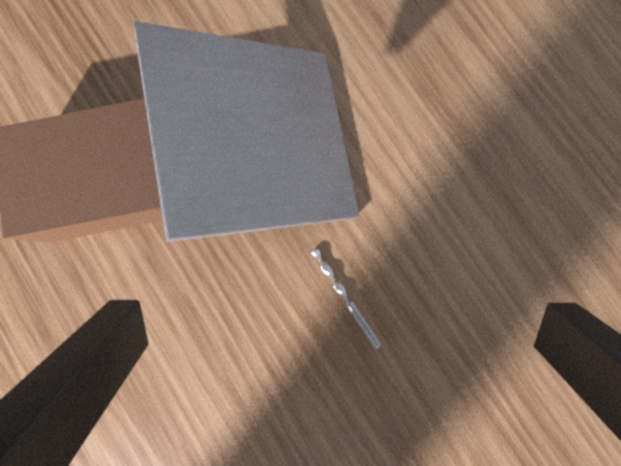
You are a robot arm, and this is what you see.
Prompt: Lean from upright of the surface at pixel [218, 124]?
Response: 61°

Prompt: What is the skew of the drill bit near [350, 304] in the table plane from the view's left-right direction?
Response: 56°

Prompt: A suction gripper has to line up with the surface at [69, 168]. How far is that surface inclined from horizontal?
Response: 0°

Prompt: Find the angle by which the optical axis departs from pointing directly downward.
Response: 6°

